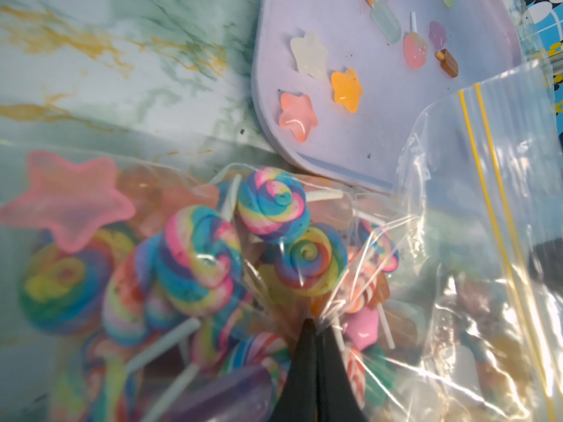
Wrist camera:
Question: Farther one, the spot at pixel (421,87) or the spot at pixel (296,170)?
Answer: The spot at pixel (421,87).

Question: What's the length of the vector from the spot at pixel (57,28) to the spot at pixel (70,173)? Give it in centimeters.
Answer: Approximately 4.2 centimeters.

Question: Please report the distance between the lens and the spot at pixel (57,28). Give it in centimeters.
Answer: Approximately 7.9 centimeters.

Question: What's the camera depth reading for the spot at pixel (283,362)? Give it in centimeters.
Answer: Approximately 7.7 centimeters.

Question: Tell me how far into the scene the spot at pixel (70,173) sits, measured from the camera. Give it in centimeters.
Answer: Approximately 7.9 centimeters.

